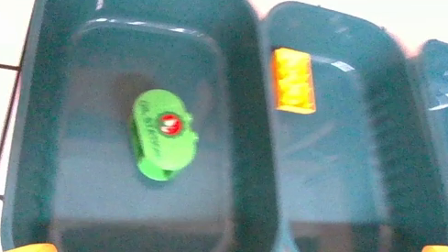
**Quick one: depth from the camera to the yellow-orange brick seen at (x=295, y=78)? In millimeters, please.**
347 millimeters

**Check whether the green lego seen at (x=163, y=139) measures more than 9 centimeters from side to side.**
no

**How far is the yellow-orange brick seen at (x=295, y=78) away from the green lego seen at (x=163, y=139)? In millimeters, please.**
151 millimeters

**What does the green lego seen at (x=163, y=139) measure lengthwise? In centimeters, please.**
6.6 centimeters

